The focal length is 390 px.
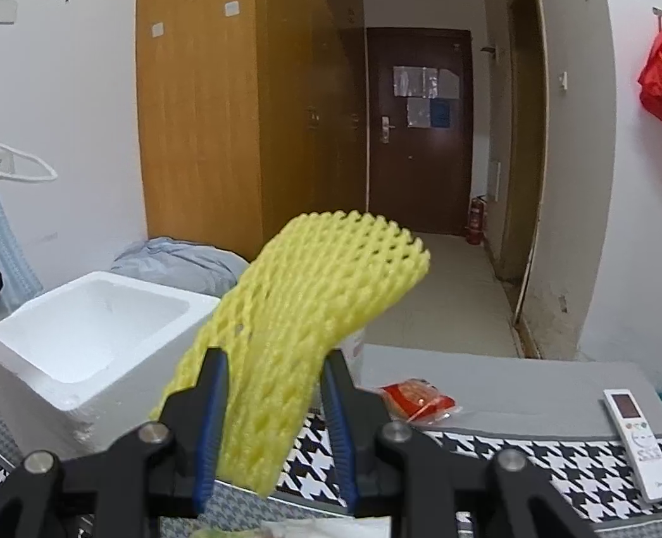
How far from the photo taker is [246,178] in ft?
4.713

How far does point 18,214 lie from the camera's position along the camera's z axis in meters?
0.949

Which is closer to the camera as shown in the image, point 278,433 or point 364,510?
point 364,510

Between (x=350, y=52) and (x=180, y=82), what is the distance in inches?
74.51

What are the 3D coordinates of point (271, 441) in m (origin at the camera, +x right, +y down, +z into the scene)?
(-0.016, 0.051, 0.105)

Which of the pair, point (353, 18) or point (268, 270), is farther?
point (353, 18)

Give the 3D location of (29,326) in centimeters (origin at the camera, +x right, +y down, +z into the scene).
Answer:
(-27.4, 5.6, 27.6)

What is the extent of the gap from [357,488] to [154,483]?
42 millimetres

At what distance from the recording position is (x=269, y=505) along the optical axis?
0.297m

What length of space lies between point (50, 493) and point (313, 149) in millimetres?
2087

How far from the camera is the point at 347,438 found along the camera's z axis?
83mm

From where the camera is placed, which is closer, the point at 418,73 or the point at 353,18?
the point at 353,18

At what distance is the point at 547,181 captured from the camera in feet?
5.627

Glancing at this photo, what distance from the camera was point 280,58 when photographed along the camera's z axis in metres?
1.464

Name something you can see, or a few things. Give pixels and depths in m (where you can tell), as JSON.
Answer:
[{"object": "remote", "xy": [637, 443]}, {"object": "houndstooth table", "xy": [558, 468], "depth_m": 0.318}, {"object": "open foam box", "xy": [83, 329], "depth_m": 0.344}, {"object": "red packet", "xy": [419, 399], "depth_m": 0.409}, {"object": "yellow foam net", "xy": [299, 310]}]

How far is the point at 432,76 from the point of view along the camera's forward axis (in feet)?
10.894

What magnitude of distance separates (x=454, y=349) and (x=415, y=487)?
1992 mm

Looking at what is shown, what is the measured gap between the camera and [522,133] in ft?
7.647
